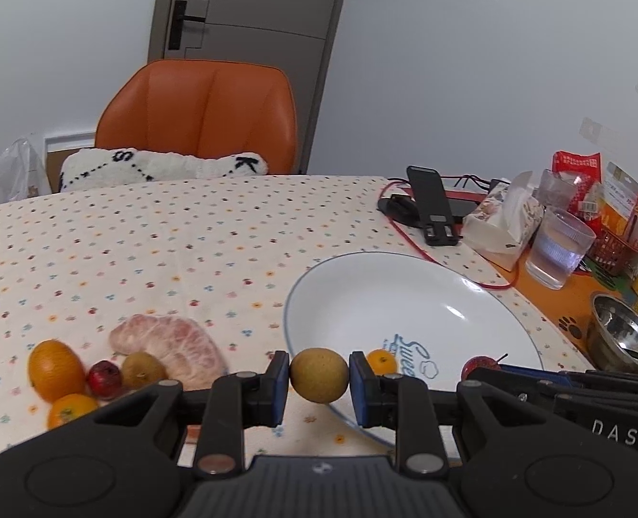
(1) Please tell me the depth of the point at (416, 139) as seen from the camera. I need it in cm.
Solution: 121.2 centimetres
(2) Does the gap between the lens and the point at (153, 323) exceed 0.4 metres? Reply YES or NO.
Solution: NO
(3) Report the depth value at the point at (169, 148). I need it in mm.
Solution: 754 millimetres
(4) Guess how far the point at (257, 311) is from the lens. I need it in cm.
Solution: 28.7 centimetres
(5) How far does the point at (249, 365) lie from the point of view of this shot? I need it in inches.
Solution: 9.4 inches
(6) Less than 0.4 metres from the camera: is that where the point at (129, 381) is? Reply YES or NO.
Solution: YES
